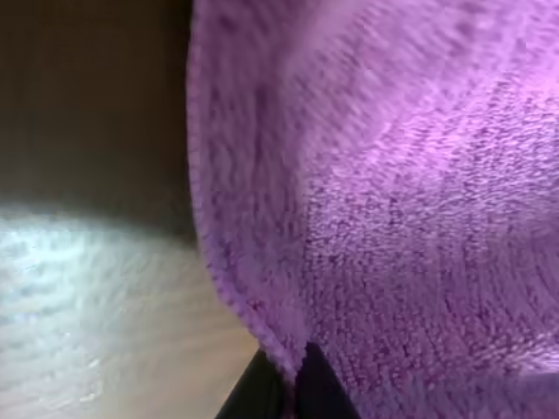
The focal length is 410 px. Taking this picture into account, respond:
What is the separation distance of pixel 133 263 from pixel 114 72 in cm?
4.0

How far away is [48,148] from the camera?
0.192 feet

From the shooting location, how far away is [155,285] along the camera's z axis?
90mm

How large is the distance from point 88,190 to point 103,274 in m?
0.022

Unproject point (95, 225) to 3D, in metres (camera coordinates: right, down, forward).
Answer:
(-0.032, 0.003, 0.072)

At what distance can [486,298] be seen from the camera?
5.11 inches

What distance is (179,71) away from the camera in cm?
6.0

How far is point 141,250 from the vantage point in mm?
81

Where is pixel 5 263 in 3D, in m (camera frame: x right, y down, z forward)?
(-0.045, 0.009, 0.068)

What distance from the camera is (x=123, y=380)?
11.2cm

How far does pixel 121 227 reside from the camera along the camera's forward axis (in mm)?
74

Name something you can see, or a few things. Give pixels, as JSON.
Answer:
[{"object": "purple cloth", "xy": [473, 204]}]

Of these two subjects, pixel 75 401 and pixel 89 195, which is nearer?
pixel 89 195

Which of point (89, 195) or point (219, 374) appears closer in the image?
point (89, 195)

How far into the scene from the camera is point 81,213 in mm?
69

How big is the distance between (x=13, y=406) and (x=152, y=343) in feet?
0.111
